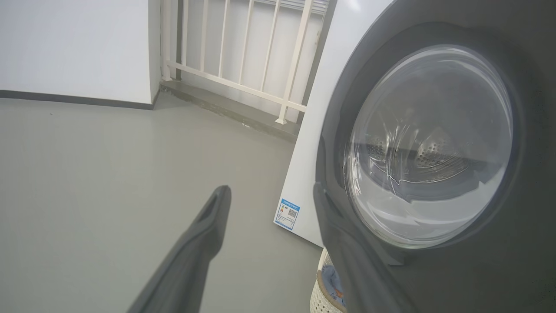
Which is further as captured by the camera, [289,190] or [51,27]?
[51,27]

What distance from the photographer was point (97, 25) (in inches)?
44.23

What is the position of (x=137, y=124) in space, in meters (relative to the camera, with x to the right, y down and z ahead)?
(-0.842, -0.267, 1.262)

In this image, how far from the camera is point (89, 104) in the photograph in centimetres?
134.6

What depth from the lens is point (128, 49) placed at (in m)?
1.218

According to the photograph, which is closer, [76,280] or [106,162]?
[76,280]

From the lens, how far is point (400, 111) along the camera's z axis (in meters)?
0.506

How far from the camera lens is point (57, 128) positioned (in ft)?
3.404

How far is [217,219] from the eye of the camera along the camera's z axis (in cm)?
8.1

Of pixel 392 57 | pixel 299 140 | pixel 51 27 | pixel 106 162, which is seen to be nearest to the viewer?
pixel 392 57

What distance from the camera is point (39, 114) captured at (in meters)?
1.132

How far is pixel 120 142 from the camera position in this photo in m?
1.049

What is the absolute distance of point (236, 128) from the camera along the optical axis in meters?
1.531

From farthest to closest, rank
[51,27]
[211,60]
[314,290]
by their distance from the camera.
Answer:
[211,60] > [51,27] > [314,290]

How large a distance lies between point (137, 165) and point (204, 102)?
94.5 centimetres

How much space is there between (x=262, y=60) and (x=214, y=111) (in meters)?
0.534

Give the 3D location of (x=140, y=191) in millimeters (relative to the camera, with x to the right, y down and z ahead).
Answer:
(-515, 82, 793)

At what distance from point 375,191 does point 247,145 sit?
2.922ft

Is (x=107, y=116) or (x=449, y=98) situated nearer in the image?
(x=449, y=98)

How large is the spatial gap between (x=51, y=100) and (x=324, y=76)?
1.717m

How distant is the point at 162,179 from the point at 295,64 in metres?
1.078

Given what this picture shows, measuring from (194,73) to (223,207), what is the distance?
2.032m

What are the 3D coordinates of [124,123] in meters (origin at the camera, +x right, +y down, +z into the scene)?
(-0.902, -0.268, 1.236)
